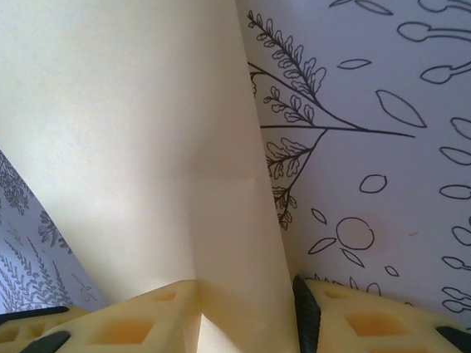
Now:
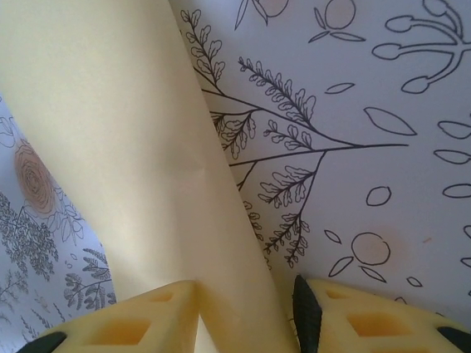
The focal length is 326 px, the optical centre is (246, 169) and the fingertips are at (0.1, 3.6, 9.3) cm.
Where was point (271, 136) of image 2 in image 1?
[271, 104]
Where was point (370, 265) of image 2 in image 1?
[352, 249]
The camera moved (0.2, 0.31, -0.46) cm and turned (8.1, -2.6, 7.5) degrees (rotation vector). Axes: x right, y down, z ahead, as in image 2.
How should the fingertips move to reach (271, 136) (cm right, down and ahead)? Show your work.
Same point in image 1: (271, 104)
Lens distortion: small
Corrected for the turn = (271, 104) rotated by (-8.1, 2.6, -7.5) degrees = (280, 147)
Parallax in y = 147 - 136 = 11 px
Pixels from centre = 147 - 169 = -22 px
Depth = (focal length * move down - pixels from centre * move ahead) / parallax = (326 * 0.31 - (-22) * (-0.46)) / 11 = (101.06 - 10.12) / 11 = 90.94 / 11 = 8.3 cm
Right of the camera = (x - centre x) * depth / focal length = (271 - 246) * 8.3 / 326 = 0.6 cm
Down from the camera = (y - centre y) * depth / focal length = (136 - 169) * 8.3 / 326 = -0.8 cm
Offset = (right, down, depth) - fingertips = (0.6, -0.8, 8.3) - (0.1, 3.6, 9.3) = (0.5, -4.4, -1.0) cm
Would the fingertips close on that exact spot? no
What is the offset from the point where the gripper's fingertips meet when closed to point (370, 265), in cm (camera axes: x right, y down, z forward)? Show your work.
Same point in image 1: (352, 249)
Lens distortion: small
Corrected for the turn = (352, 249) rotated by (-8.1, 2.6, -7.5) degrees = (387, 285)
Parallax in y = 285 - 265 = 20 px
Pixels from centre = 285 - 169 = 116 px
Depth = (focal length * move down - pixels from centre * move ahead) / parallax = (326 * 0.31 - 116 * (-0.46)) / 20 = (101.06 - (-53.36)) / 20 = 154.42 / 20 = 7.7 cm
Right of the camera = (x - centre x) * depth / focal length = (370 - 246) * 7.7 / 326 = 2.9 cm
Down from the camera = (y - centre y) * depth / focal length = (265 - 169) * 7.7 / 326 = 2.3 cm
Offset = (right, down, depth) - fingertips = (2.9, 2.3, 7.7) - (0.1, 3.6, 9.3) = (2.8, -1.3, -1.6) cm
Would the fingertips close on that exact spot? maybe
